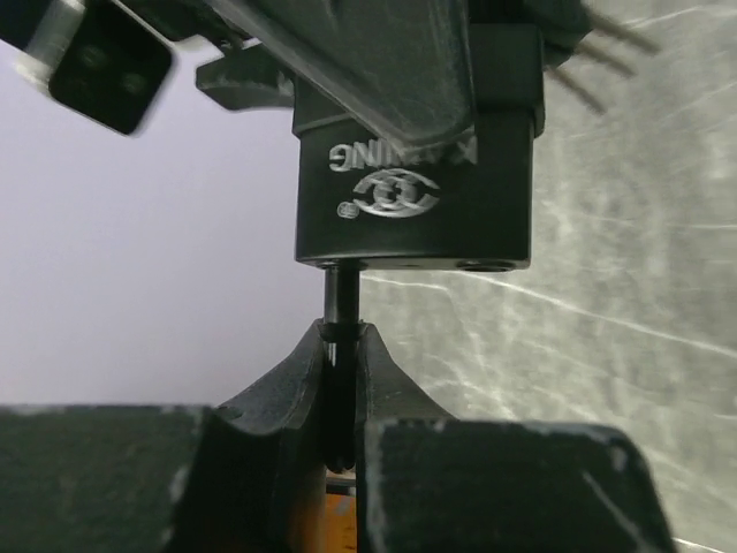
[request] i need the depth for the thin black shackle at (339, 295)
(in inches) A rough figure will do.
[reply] 4 in.
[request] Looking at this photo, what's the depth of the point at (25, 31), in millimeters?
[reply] 149 mm.
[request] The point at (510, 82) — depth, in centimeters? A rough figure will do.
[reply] 9 cm.
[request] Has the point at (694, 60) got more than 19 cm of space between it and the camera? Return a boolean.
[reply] True
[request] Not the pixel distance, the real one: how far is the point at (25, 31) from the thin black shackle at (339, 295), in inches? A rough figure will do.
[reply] 6 in.
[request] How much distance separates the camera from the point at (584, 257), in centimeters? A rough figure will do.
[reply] 36 cm.
